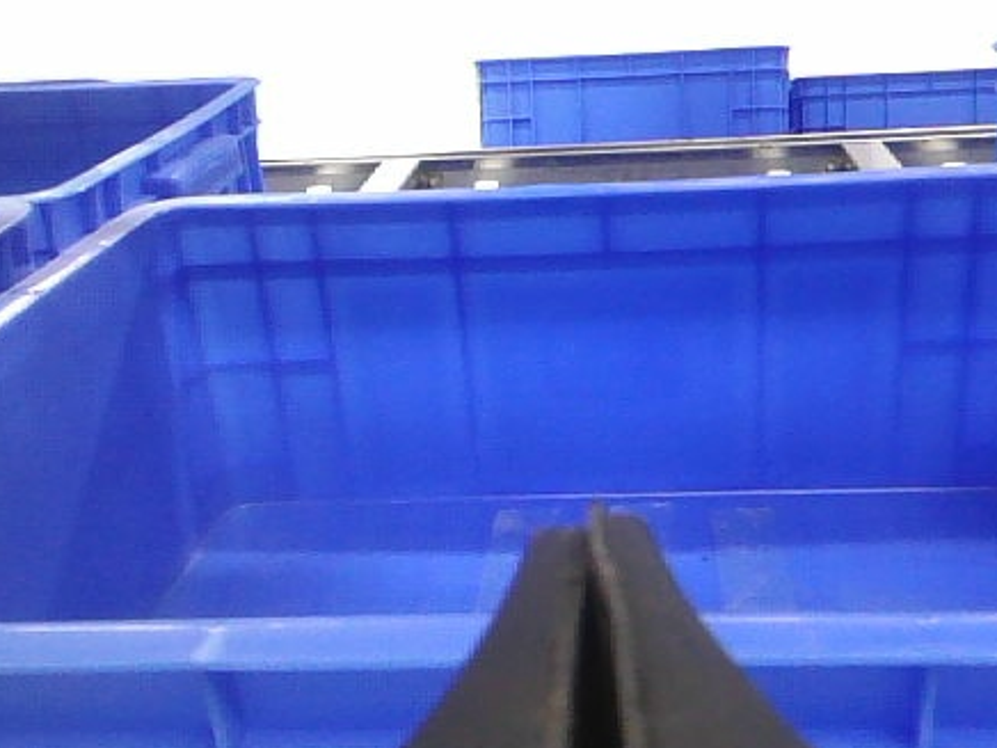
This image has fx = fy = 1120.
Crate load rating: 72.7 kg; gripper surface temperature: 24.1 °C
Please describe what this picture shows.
A dark gripper is positioned in front of a large, empty blue plastic crate, with further blue crates visible behind it and to the left.
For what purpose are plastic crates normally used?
Storing and transporting goods
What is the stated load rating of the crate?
72.7 kg
